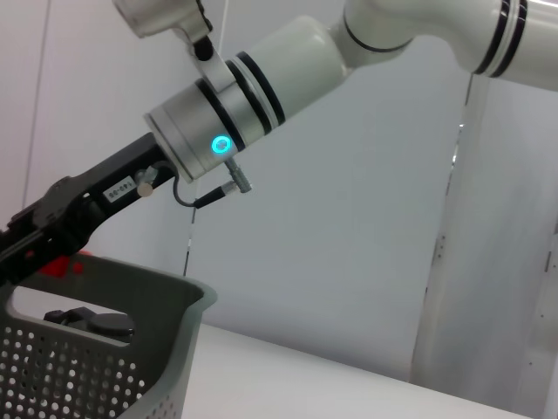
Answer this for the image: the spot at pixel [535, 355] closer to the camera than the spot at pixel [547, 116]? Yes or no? No
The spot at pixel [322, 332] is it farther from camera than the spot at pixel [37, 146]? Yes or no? Yes
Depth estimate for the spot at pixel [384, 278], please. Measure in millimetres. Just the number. 829
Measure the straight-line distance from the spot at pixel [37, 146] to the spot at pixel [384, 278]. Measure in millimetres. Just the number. 531
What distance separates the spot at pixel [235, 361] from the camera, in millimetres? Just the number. 758
